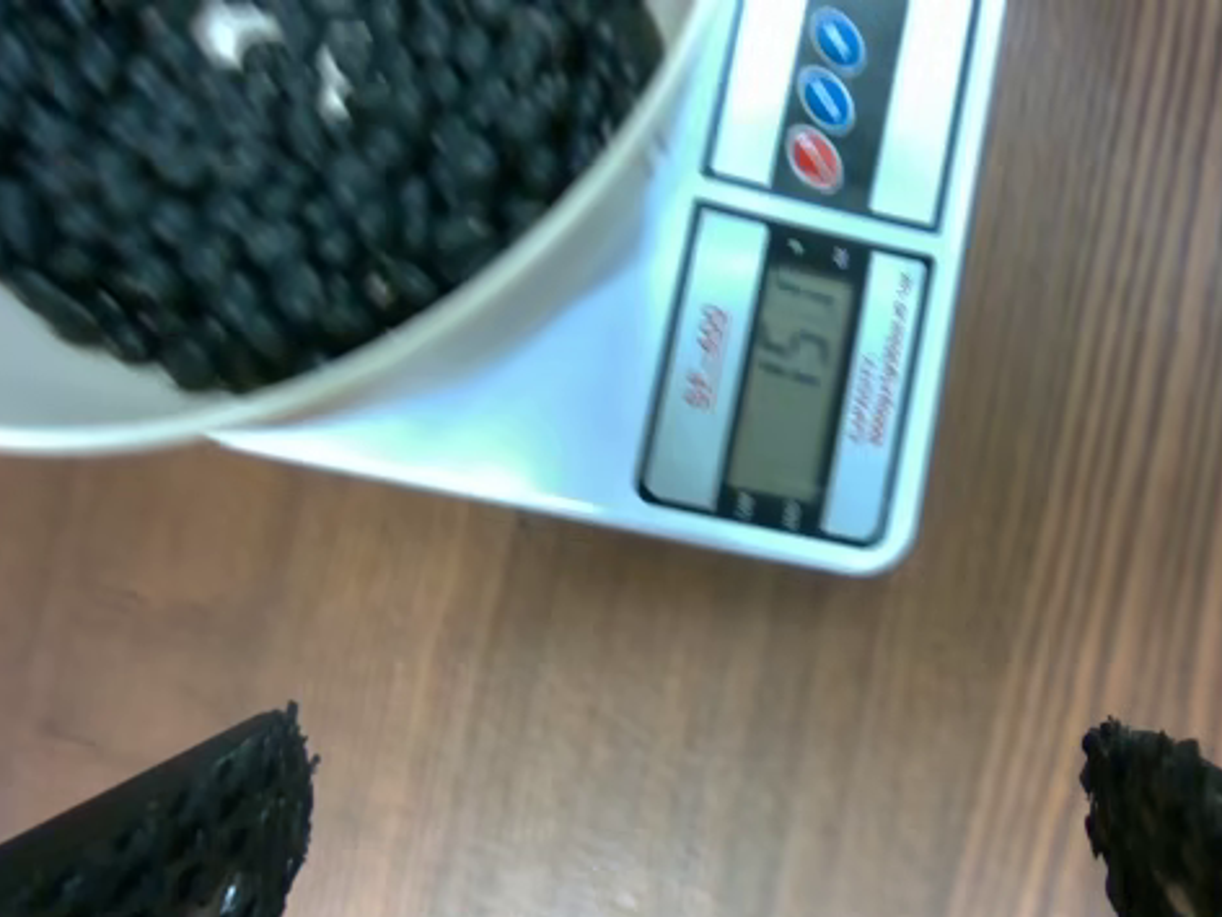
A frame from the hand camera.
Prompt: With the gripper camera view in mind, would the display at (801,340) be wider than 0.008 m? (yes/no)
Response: yes

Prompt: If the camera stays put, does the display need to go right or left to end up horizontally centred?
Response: left

